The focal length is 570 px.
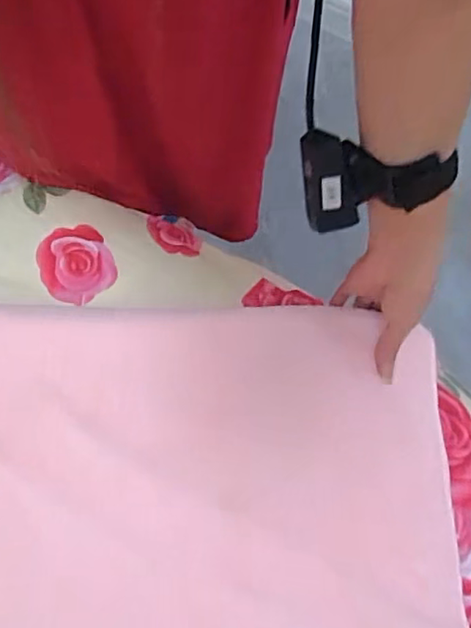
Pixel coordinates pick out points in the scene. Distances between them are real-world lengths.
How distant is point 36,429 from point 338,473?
0.894 feet

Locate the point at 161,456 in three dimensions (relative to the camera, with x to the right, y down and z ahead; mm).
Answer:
(-70, 130, 514)

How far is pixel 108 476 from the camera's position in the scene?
0.49m

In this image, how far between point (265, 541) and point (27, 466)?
0.708 ft

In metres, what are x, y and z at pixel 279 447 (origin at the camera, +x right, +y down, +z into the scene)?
(0.035, 0.123, 0.535)

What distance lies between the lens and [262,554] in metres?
0.49

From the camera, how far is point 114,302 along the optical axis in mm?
576

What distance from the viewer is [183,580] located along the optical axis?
475 millimetres

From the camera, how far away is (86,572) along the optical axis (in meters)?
0.47

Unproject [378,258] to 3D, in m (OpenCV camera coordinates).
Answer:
(0.110, -0.045, 0.499)

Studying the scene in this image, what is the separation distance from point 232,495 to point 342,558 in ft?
0.34

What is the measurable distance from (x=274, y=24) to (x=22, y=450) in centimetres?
47.3

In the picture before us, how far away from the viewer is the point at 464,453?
57.4cm

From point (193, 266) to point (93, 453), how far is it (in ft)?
0.76

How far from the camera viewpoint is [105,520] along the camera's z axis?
1.577 feet

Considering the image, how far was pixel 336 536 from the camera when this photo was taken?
1.672 feet

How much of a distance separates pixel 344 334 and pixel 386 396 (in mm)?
69

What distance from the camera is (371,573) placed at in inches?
19.67
